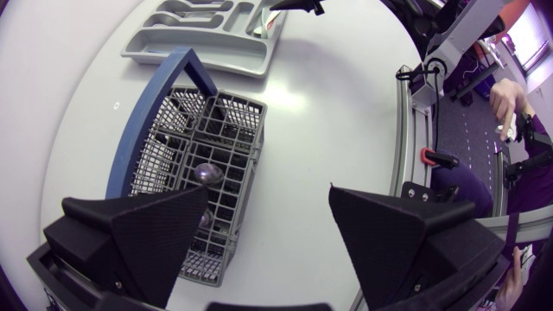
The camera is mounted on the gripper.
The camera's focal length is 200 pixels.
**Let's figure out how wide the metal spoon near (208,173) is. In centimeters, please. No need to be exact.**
Approximately 3 cm.

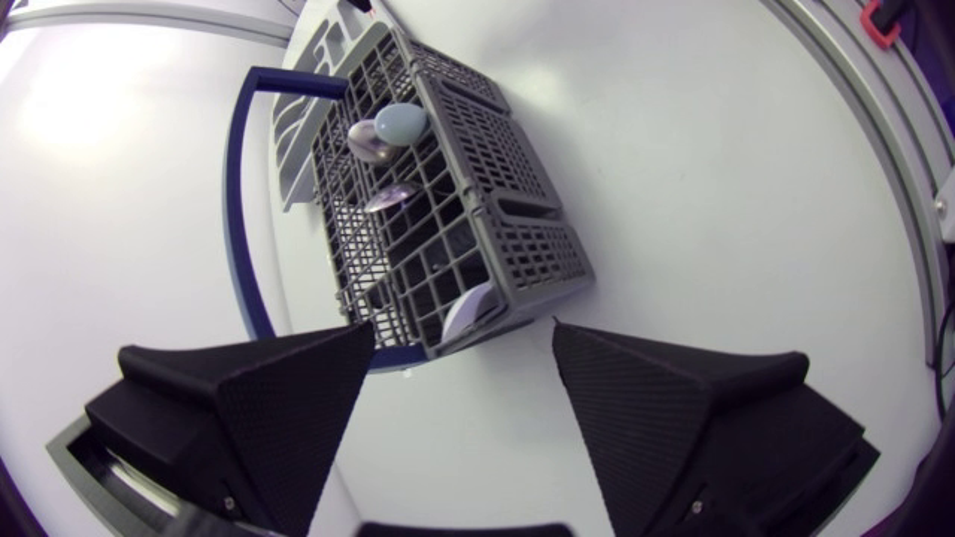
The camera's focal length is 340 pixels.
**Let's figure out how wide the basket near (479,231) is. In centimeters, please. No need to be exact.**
Approximately 18 cm.

